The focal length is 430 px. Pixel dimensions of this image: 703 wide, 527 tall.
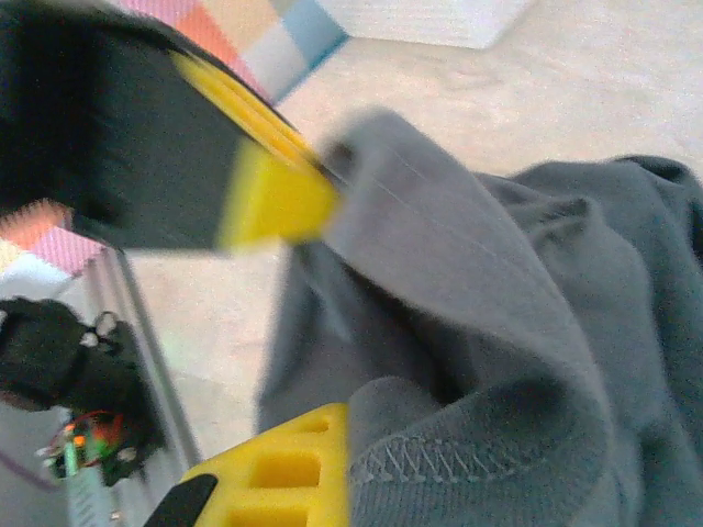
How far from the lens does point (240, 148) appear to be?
4.58 inches

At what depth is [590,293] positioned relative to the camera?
198 millimetres

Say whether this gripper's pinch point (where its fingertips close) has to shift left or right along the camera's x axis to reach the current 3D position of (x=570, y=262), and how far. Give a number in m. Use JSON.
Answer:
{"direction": "right", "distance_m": 0.109}

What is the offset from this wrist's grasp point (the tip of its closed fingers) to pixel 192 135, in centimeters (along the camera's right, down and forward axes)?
(-4.3, -7.0, 2.4)

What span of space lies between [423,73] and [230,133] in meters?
0.476

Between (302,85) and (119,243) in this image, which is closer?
(119,243)

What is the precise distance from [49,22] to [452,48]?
518 mm

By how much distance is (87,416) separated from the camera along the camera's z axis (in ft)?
1.414

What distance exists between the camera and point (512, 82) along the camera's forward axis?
0.441m

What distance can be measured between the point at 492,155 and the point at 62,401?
1.492ft

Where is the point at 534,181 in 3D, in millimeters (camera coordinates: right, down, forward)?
(130, -58, 297)

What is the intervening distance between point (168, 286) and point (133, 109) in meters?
0.458

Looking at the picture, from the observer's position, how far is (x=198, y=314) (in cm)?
47.9

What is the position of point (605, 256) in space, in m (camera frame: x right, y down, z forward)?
(0.125, -0.004, 0.206)

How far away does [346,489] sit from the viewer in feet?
0.200

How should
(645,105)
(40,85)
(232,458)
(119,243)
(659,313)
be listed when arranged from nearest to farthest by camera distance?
(232,458), (40,85), (119,243), (659,313), (645,105)

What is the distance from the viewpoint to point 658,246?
0.760 feet

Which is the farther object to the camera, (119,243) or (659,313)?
(659,313)

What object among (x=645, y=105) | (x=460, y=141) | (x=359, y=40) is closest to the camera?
(x=645, y=105)

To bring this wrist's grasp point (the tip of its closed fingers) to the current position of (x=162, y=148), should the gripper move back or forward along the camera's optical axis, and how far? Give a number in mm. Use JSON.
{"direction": "forward", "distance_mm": 26}

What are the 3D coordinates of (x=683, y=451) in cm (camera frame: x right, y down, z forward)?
(14.3, 7.9, 18.2)

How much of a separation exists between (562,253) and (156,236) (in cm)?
19.0

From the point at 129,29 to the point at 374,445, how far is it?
12.5cm

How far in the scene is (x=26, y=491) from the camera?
0.458 meters

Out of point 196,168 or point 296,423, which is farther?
point 196,168

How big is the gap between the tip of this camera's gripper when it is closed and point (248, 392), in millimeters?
314

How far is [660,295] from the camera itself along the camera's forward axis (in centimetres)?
22.5
